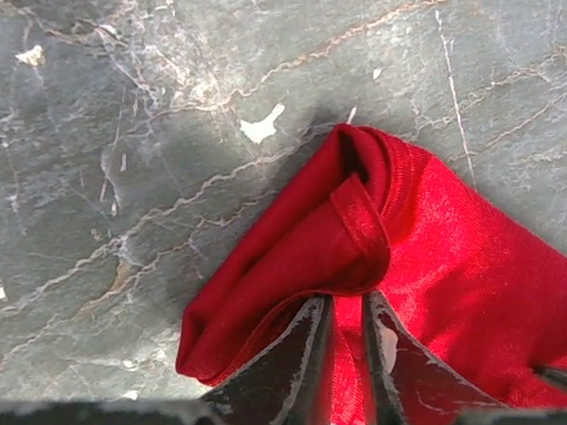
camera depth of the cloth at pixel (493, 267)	6.8 in
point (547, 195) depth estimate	7.1 in
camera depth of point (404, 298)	6.5 in
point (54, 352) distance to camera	5.1 in
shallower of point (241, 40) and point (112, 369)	Point (241, 40)
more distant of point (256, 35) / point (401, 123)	Point (401, 123)
